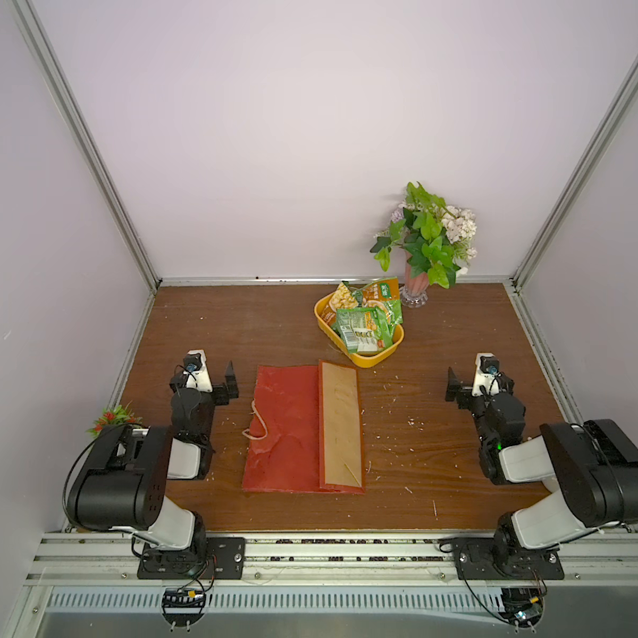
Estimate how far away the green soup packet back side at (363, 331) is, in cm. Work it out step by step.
Edge pixels: (363, 307), (363, 355)
Real size ≈ 13.1 cm
Apparent size = 355 - 307 = 48 px
Focal length ≈ 390 px
Depth = focal length · real size / apparent size = 390 · 13.1 / 48 = 106.4 cm
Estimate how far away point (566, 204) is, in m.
1.02
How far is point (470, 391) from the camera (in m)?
0.82
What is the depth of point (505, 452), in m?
0.68
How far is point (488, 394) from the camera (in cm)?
80.2
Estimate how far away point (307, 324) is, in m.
1.12
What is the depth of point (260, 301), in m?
1.19
